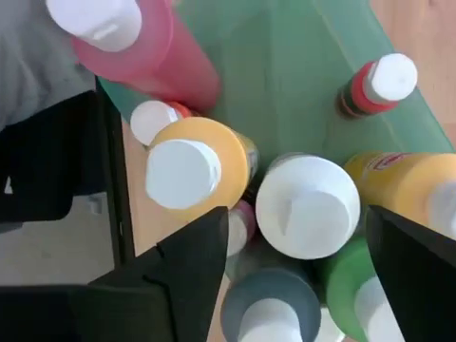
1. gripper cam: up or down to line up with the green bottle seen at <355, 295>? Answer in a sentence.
To point right at the green bottle seen at <355, 295>, the image-frame shift for the gripper is down.
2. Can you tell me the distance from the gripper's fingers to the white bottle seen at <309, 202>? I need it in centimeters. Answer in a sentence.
From the end effector fingertips to the white bottle seen at <309, 202> it is 1.2 cm.
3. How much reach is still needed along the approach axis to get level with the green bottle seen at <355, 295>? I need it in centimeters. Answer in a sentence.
Projected onto the approach axis, the distance from the fingertips to the green bottle seen at <355, 295> comes to 1.8 cm.
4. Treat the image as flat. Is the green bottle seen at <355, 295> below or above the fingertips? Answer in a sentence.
The green bottle seen at <355, 295> appears below the fingertips in the image.
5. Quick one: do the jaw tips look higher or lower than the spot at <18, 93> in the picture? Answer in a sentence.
In the picture, the jaw tips appear lower than the spot at <18, 93>.
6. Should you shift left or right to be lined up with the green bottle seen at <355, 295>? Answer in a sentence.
Horizontally, the green bottle seen at <355, 295> is offset from the gripper to the right.
